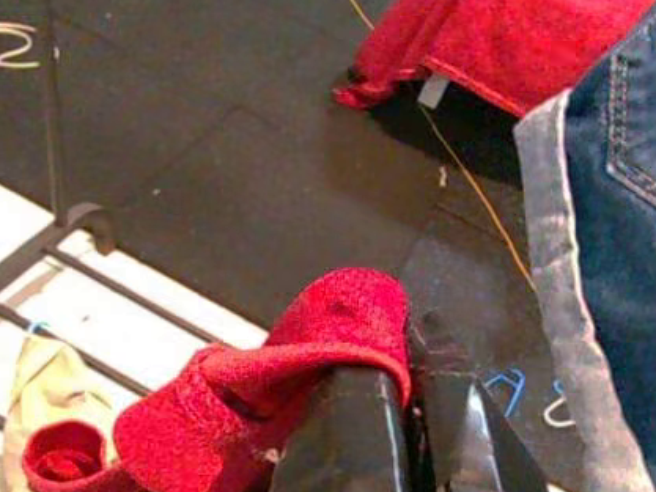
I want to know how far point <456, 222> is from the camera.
1.185m
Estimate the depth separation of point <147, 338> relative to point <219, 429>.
0.798m
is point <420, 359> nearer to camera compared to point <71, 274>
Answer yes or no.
Yes
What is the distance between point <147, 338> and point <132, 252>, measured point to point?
0.156m
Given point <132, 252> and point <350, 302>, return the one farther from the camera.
Point <132, 252>
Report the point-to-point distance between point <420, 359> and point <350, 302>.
0.013m
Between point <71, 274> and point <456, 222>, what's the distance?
0.665m
